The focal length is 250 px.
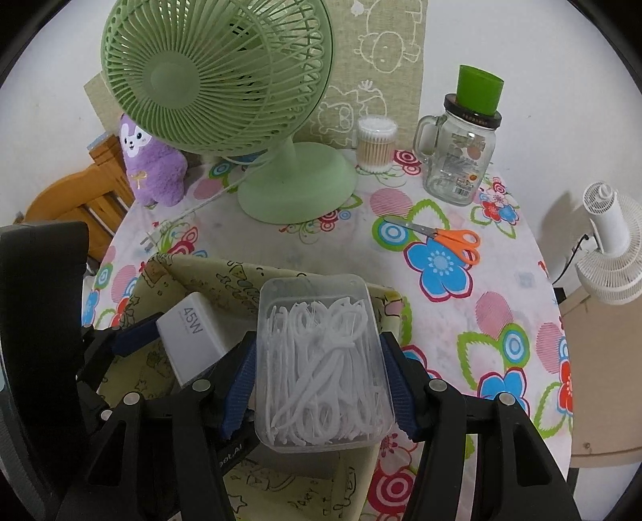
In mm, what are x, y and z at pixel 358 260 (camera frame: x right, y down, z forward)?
(43, -15, 268)

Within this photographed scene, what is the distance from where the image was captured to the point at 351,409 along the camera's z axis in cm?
9.5

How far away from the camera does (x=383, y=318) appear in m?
0.138

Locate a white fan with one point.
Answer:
(610, 253)

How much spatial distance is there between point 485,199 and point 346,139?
0.814 feet

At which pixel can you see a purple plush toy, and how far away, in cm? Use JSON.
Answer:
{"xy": [155, 168], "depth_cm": 30.1}

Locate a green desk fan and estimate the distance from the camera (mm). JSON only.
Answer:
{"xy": [293, 188], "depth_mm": 308}

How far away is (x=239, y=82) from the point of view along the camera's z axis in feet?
0.388

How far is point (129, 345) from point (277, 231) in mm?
215

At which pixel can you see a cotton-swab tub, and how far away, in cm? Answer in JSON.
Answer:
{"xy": [375, 144], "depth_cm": 29.8}

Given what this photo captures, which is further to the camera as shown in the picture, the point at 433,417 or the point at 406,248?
the point at 406,248

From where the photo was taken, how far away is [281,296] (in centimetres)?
13.8

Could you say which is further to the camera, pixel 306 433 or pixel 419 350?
pixel 419 350

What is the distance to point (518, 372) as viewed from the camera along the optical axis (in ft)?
0.593

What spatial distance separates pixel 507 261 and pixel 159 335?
0.379 m

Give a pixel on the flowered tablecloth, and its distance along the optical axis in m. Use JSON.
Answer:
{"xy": [462, 321], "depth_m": 0.219}

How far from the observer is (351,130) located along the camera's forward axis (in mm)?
360

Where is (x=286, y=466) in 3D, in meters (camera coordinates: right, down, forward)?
(-0.029, 0.166, 0.165)

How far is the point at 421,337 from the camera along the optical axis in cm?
21.8

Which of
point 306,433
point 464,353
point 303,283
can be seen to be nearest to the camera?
point 306,433

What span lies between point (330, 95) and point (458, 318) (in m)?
0.354

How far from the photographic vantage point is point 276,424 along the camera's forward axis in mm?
90
